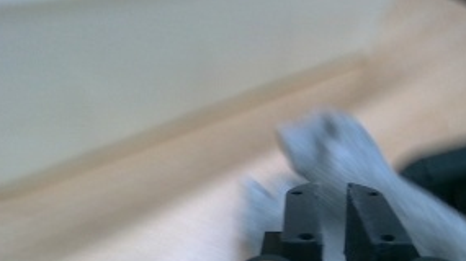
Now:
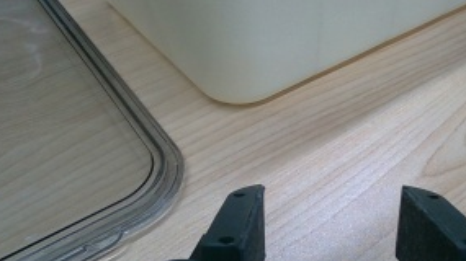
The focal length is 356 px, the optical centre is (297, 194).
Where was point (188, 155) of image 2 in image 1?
out of view
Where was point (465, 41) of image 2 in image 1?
[296, 120]
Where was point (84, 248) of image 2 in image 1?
out of view
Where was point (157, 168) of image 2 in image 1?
out of view
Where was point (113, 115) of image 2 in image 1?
out of view
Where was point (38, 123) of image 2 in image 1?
out of view
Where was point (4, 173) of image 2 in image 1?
out of view
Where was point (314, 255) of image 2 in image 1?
out of view
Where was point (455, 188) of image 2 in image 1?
out of view
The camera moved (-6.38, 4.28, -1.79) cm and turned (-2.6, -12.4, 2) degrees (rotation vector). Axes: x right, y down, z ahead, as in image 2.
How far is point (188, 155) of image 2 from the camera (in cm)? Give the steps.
Same point in image 1: out of view, so can't triangulate
Depth ≈ 16.1 cm
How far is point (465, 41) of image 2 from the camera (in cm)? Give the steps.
Same point in image 1: (296, 120)
Lens distortion: small
Without the rotation = (296, 120) rotated by (2.6, 12.4, -2) degrees = (372, 100)
Parallax in x = 372 - 465 = -93 px
Pixels from centre = 372 - 297 = 75 px
Depth = (focal length × move right - pixels from centre × move ahead) / parallax = (356 × (-6.38) - 75 × (-1.79)) / (-93) = (-2271.28 - (-134.25)) / (-93) = -2137.03 / (-93) = 23.0 cm
